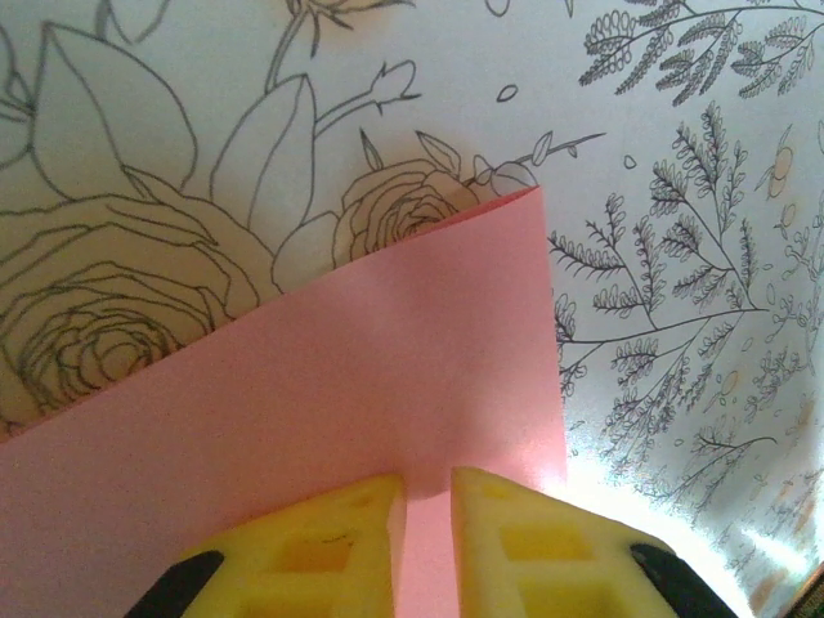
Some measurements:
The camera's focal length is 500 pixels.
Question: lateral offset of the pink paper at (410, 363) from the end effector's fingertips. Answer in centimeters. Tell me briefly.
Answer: Should be 0.3 centimetres left.

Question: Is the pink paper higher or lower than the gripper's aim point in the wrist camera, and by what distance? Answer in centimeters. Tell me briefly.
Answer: 2.9 centimetres up in the tool frame.

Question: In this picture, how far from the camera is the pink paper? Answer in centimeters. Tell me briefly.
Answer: About 8.1 centimetres.

